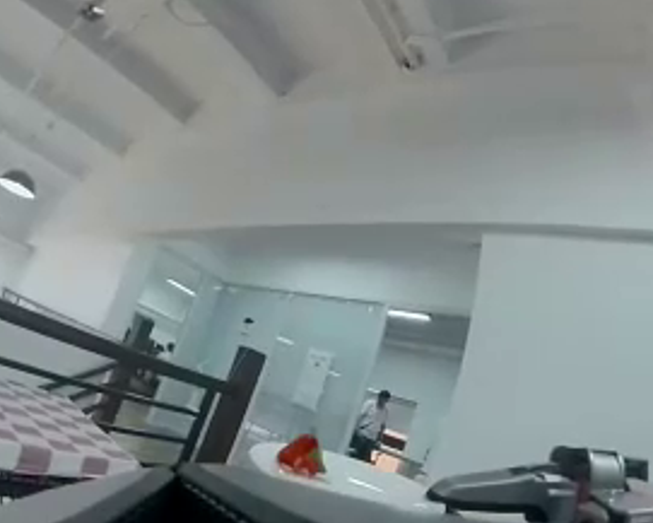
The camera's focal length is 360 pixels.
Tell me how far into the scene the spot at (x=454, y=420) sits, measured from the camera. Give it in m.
1.86 meters.
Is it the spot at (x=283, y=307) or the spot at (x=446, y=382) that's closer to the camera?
The spot at (x=283, y=307).
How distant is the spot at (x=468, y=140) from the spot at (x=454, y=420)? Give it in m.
1.69 meters.
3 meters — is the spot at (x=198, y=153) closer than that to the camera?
No.
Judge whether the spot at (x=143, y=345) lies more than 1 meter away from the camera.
Yes.
